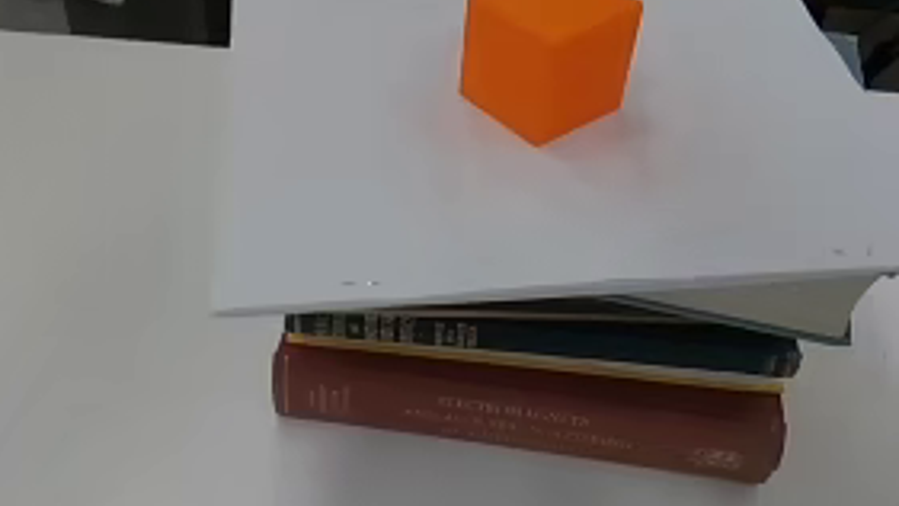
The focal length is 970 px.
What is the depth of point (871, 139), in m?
0.400
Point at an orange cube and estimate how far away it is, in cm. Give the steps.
Position in the image: (548, 49)
Endpoints: (466, 32), (628, 70)
Span in the image = sqrt((628 - 466)^2 + (70 - 32)^2) = 166 px
Actual span: about 6.8 cm
Depth = focal length * actual span / span in the image = 970 * 6.8 / 166 = 39.7 cm
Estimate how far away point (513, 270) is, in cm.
34.5
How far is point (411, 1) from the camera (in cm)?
47.2
